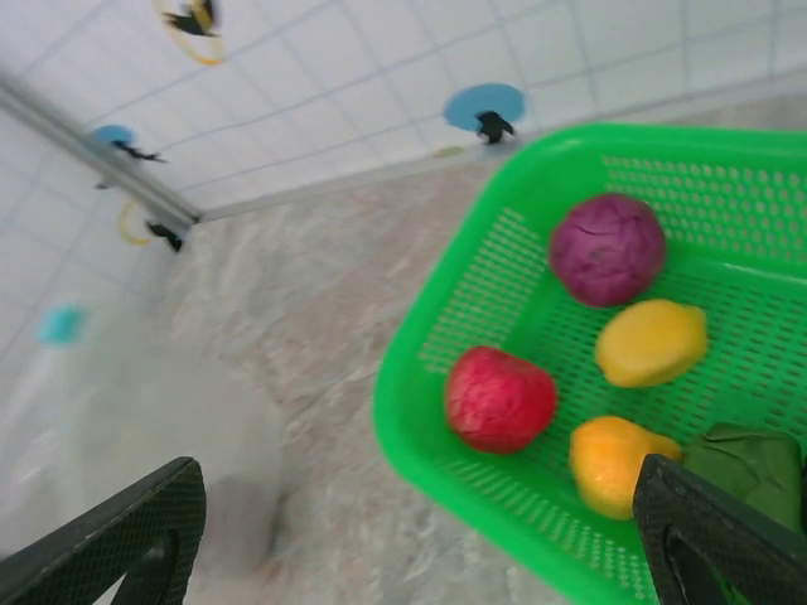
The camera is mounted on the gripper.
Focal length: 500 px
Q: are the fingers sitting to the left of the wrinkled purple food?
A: yes
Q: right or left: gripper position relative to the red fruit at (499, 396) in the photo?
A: left
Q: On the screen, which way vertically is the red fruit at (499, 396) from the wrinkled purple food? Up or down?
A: down
